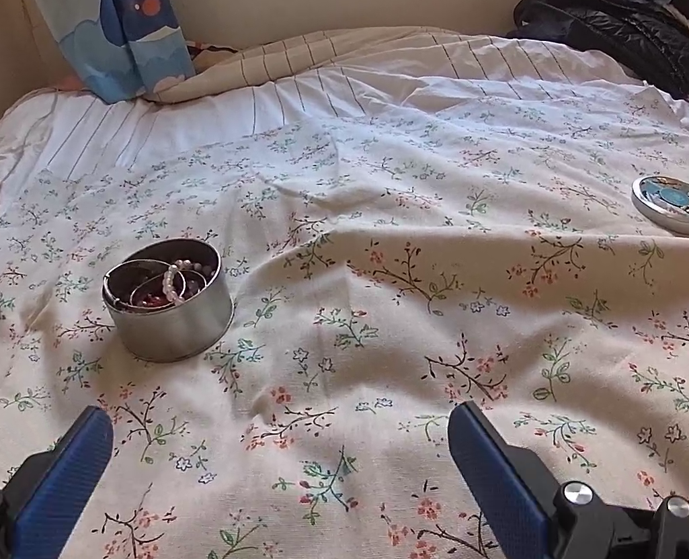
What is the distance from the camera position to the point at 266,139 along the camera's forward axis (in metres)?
0.614

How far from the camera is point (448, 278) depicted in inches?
11.39

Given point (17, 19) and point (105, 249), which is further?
point (17, 19)

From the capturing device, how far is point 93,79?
2.629ft

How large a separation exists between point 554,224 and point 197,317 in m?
0.295

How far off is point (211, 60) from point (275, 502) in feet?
3.620

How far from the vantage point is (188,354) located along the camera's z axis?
0.942ft

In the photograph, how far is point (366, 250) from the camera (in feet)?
1.015

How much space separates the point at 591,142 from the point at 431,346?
1.316 feet

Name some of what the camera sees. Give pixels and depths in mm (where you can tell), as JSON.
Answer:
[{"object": "black jacket", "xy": [622, 23]}, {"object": "floral bedspread", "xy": [413, 349], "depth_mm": 248}]

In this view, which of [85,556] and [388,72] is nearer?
[85,556]

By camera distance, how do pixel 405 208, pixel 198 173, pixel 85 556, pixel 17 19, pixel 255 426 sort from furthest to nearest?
1. pixel 17 19
2. pixel 198 173
3. pixel 405 208
4. pixel 255 426
5. pixel 85 556

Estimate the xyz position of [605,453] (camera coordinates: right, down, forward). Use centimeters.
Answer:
(13.2, 8.2, 16.1)

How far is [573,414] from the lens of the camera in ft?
0.646

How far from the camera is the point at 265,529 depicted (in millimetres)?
158

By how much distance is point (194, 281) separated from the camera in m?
0.319

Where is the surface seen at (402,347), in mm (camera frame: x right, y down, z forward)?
(36, 41, 249)

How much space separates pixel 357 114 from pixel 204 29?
67.0 cm
